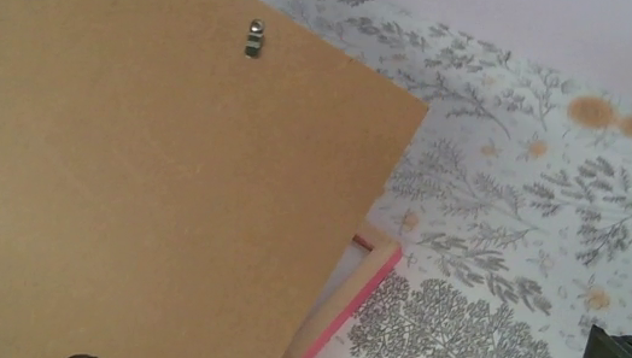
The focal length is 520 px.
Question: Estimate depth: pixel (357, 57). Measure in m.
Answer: 0.549

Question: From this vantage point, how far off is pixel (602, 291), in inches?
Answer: 13.8

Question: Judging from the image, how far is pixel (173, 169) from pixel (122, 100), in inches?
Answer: 1.9

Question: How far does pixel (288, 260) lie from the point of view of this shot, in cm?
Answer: 29.3

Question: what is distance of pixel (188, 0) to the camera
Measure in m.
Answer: 0.302

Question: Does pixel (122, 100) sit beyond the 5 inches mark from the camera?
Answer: yep

